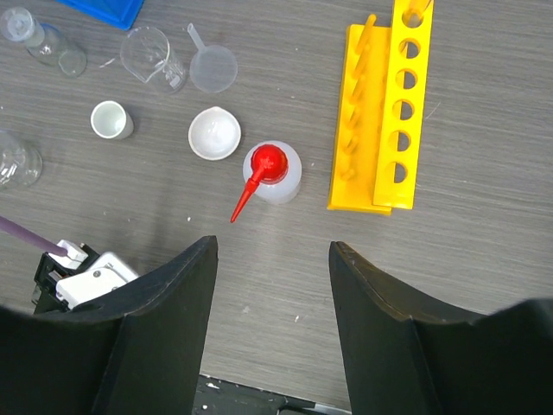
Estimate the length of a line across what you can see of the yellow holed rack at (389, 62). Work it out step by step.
Real size ≈ 22.6 cm
Opposite edges: (369, 211), (390, 28)
Size in the image = √((390 − 369)² + (211 − 28)²) = 184 px
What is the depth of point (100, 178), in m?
0.446
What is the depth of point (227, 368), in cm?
42.4
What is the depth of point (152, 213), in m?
0.439
